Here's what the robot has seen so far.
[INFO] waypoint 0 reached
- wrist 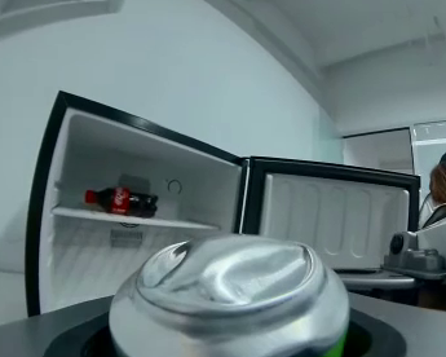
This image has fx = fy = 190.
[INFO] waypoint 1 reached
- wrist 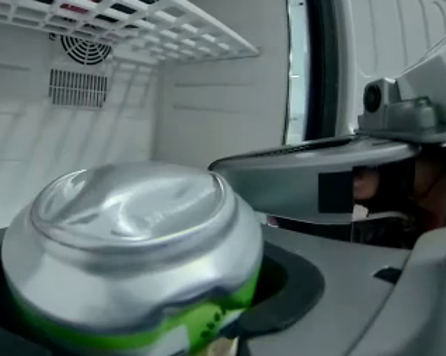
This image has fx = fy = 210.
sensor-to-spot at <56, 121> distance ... 206mm
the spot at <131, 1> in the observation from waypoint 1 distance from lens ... 116mm
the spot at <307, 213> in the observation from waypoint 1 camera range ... 116mm
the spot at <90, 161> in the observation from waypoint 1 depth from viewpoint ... 270mm
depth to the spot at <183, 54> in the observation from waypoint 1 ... 277mm
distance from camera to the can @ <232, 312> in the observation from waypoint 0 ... 67mm
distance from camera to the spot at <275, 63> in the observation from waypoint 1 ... 270mm
